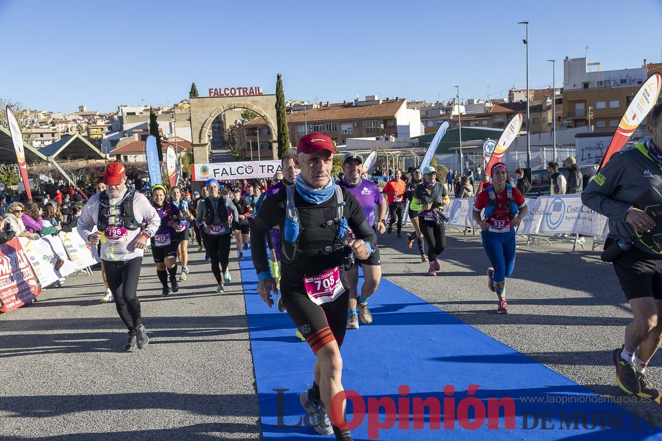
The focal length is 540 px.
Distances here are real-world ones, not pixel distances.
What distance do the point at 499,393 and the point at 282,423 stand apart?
70.8 inches

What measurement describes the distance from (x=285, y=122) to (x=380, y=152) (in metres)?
17.3

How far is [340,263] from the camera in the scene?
3.83 m

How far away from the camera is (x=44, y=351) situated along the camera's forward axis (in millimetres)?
6543

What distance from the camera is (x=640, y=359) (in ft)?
13.9

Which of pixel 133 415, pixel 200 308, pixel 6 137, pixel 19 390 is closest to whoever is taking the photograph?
pixel 133 415

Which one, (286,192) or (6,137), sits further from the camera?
(6,137)

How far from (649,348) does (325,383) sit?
257 cm

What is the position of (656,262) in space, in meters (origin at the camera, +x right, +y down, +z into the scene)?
(2.40, 0.31, 3.98)

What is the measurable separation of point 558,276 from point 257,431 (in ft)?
23.2

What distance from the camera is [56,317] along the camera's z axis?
335 inches

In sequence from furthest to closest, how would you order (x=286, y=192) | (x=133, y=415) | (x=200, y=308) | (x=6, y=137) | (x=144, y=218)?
(x=6, y=137) > (x=200, y=308) > (x=144, y=218) > (x=133, y=415) > (x=286, y=192)

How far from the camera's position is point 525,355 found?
5387 mm

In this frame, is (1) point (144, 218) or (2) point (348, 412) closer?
(2) point (348, 412)

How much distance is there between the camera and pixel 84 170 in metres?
41.8

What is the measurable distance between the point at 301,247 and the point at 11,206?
28.9 feet

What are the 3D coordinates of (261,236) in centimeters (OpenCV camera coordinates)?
(-51, 12, 391)

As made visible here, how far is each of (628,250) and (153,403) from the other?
159 inches

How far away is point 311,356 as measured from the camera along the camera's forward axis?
574 cm

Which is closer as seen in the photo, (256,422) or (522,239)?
(256,422)

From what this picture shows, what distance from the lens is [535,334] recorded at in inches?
240

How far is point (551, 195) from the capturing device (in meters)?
13.0

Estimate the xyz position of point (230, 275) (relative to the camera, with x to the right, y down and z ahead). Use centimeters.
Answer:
(-214, 118, 1149)
